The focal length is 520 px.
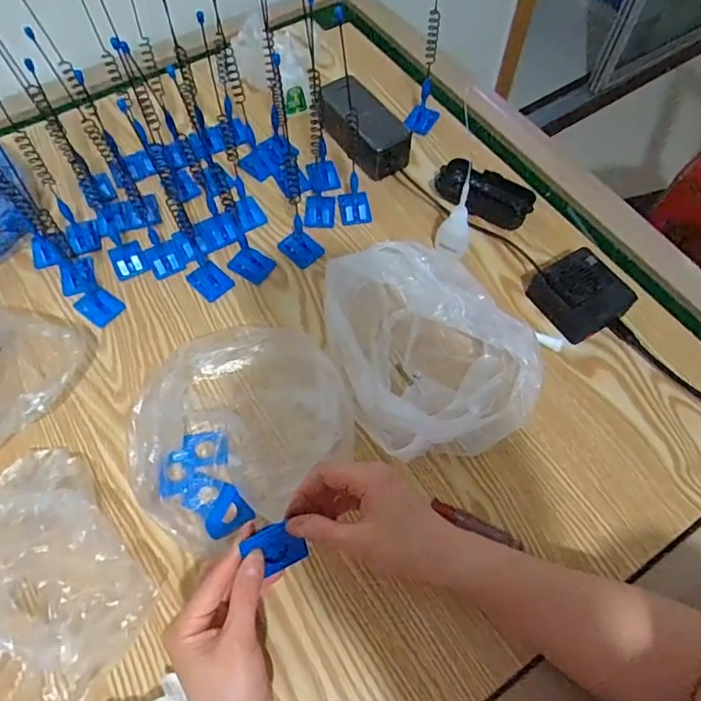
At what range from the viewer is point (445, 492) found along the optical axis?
0.45m

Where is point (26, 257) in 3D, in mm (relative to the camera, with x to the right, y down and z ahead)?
(-357, -103, 571)

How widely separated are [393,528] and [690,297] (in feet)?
1.40

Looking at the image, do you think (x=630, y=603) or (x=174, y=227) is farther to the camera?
(x=174, y=227)

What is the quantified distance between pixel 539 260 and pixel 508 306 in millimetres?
79

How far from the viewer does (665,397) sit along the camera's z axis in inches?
19.36

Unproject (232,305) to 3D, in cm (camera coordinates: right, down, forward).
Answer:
(-12.4, -4.7, 54.4)

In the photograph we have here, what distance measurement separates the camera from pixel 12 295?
552mm

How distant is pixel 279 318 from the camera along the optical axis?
537mm

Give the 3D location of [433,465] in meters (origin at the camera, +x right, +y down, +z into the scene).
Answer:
(0.075, 0.103, 0.464)

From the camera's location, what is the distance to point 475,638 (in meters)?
0.40

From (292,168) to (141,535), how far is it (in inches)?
17.07

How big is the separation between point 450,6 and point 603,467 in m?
1.21

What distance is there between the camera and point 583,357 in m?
0.51

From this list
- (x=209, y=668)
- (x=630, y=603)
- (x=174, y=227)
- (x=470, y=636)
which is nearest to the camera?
(x=209, y=668)

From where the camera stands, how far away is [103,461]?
46.4cm

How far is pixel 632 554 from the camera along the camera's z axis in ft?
1.41

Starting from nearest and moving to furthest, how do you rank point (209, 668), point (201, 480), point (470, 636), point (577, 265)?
1. point (209, 668)
2. point (470, 636)
3. point (201, 480)
4. point (577, 265)

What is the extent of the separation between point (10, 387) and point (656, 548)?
0.60 meters

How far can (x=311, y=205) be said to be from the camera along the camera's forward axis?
58.9 centimetres

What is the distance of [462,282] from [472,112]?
284mm

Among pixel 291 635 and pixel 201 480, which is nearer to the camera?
pixel 291 635

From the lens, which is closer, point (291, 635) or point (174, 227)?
point (291, 635)
